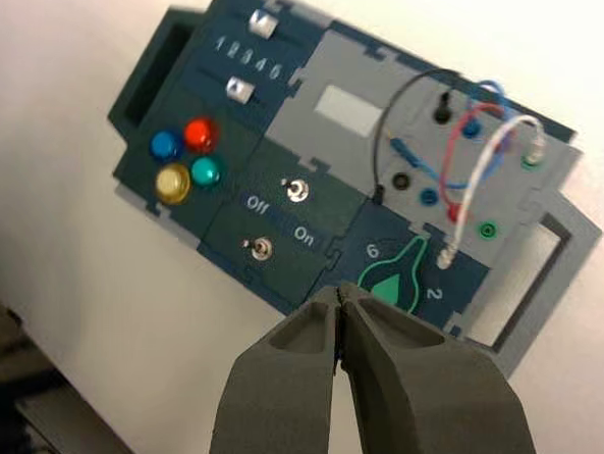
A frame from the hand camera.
Say the depth of the green button at pixel 205,170.
(A) 0.35 m
(B) 0.07 m
(C) 0.12 m
(D) 0.21 m
A
Based on this photo, what's the distance between the red button at pixel 199,134 and the surface at 351,111?
(A) 0.27 m
(B) 0.18 m
(C) 0.39 m
(D) 0.13 m
D
For this image, determine the depth of the surface at 44,90.
(A) 1.97 m
(B) 0.53 m
(C) 1.02 m
(D) 0.27 m
B
Is the red button at pixel 199,134 nearer to the camera than the surface at 447,297, or the other way round?
(A) the red button at pixel 199,134
(B) the surface at 447,297
B
distance from the green button at pixel 205,170 to the surface at 195,106?
(A) 0.06 m
(B) 0.02 m
(C) 0.04 m
(D) 0.01 m
A
